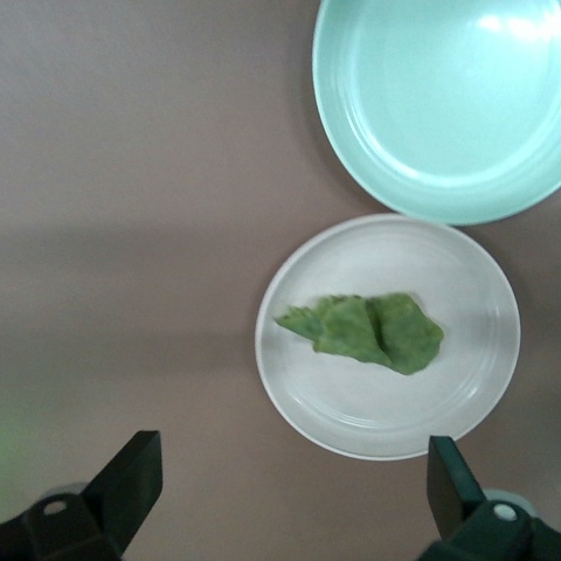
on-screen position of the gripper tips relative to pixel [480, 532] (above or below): Above
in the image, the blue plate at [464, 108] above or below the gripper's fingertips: Above
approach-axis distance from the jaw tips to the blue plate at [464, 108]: 150 millimeters
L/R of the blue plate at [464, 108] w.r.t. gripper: Right
